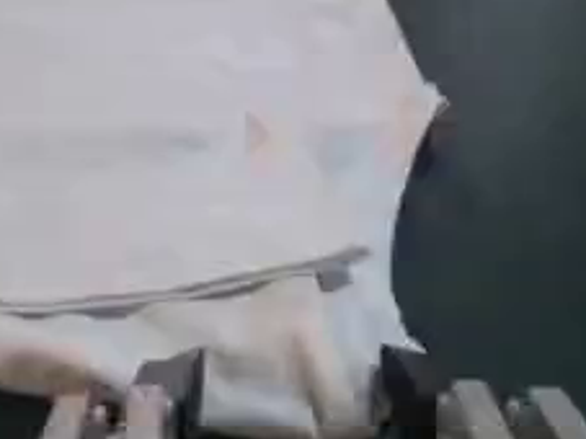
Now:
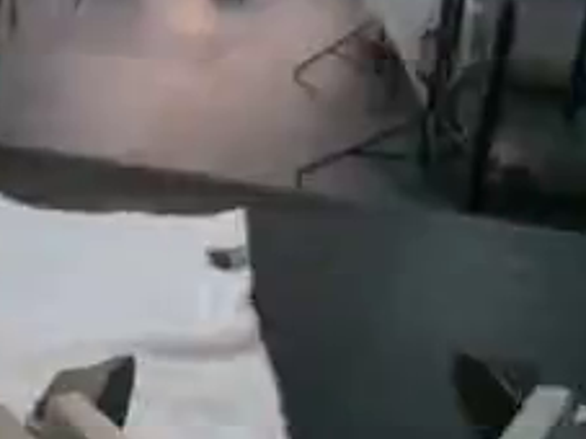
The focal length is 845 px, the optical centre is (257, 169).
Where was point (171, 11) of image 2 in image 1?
out of view
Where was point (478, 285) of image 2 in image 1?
[520, 3]
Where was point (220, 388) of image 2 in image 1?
[257, 82]
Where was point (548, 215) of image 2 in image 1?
hidden
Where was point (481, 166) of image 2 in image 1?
out of view
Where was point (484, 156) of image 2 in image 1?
out of view
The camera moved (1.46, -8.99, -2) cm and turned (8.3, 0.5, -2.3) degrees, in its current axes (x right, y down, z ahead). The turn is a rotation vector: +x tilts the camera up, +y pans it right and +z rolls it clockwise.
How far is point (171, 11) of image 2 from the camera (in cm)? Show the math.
In image 1: out of view, so can't triangulate
Depth ≈ 454.7 cm
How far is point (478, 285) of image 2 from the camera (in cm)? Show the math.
In image 1: (520, 3)
Lens distortion: small
With the camera's turn undone = (520, 3) rotated by (-8.3, -0.5, 2.3) degrees = (512, 138)
Parallax in y = 138 − 285 = -147 px
Pixels from centre = 138 − 169 = -31 px
Depth = (focal length × move down − pixels from centre × move ahead) ÷ parallax = (845 × (-8.99) − (-31) × (-2)) ÷ (-147) = (-7596.55 − 62) ÷ (-147) = -7658.55 ÷ (-147) = 52.1 cm
